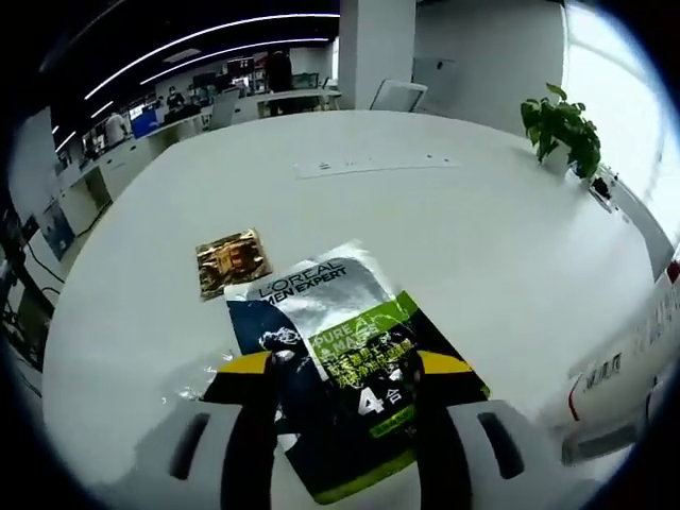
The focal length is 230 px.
Input: Would you say pixel (281, 248) sits under 10 cm away from the camera? Answer yes or no.
Output: No
Input: What's the range from the camera to pixel (184, 233) in cm?
Output: 21.0 cm
Input: Between pixel (489, 139) and pixel (387, 284), which is nearer the lens?
Output: Pixel (387, 284)
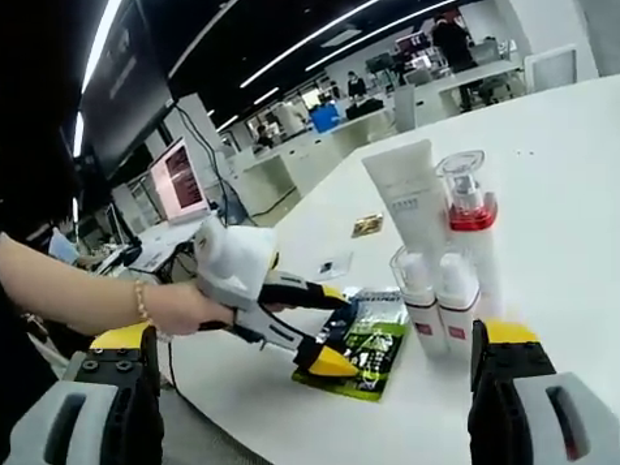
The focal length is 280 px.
Input: Would you say pixel (322, 365) sits under 10 cm away from the camera? Answer yes or no.
Output: No
Input: What's the range from the camera to pixel (130, 357) in cm?
Output: 7.7 cm
Input: Between pixel (168, 308) and pixel (470, 339), which is nearer the lens?
Output: Pixel (470, 339)
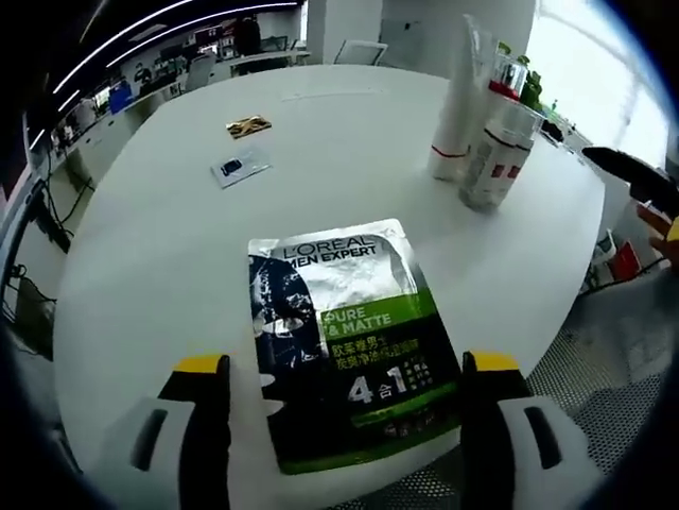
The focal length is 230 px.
Input: Would you say pixel (424, 235) sits under 30 cm away from the camera? Answer yes or no.
Output: Yes
Input: What's the range from the camera to pixel (451, 261) in cm?
Output: 16.7 cm
Input: Between pixel (505, 315) and pixel (228, 188), which is nearer the lens?
Output: Pixel (505, 315)
